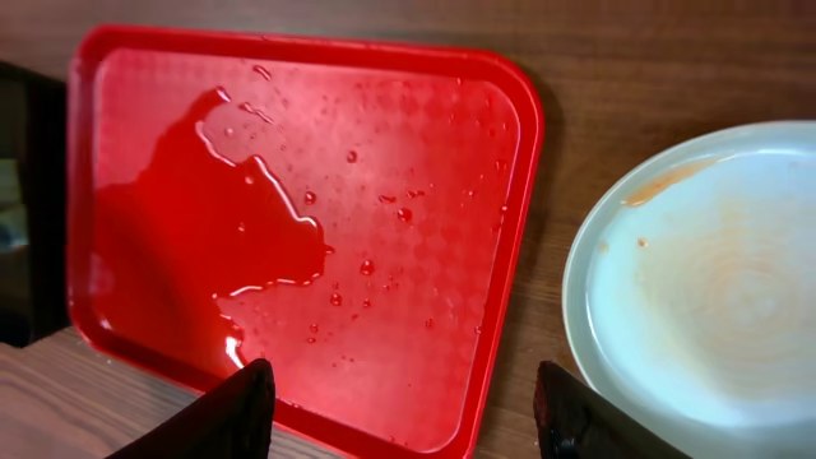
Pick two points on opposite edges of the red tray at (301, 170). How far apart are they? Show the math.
Real size ≈ 29.9 cm
Edge pixels: (282, 425), (311, 39)
Size in the image = √((311 − 282)² + (425 − 39)²) = 387 px
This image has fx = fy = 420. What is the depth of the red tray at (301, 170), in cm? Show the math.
Distance = focal length × real size / size in the image = 420 × 29.9 / 387 = 32.4 cm
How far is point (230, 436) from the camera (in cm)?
7.2
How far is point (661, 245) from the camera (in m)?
0.238
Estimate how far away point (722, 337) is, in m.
0.234
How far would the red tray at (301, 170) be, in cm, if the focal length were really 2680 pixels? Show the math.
Distance = focal length × real size / size in the image = 2680 × 29.9 / 387 = 207.1 cm
